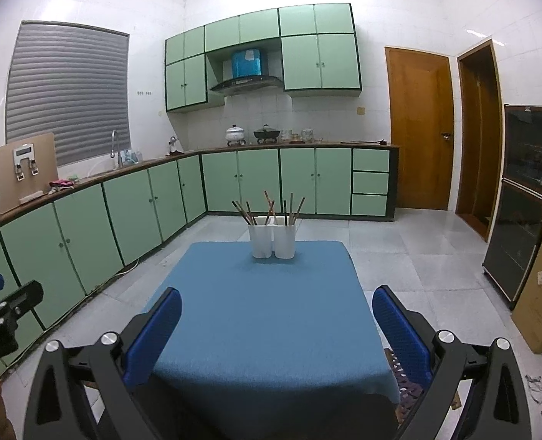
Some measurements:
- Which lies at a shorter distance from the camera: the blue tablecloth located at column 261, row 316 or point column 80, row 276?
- The blue tablecloth located at column 261, row 316
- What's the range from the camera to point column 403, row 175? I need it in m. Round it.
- 2.55 metres
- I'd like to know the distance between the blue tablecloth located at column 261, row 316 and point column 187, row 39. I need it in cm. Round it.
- 319 centimetres
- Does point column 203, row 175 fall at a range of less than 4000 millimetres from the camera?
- Yes
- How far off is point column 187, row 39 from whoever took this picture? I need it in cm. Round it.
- 219 centimetres
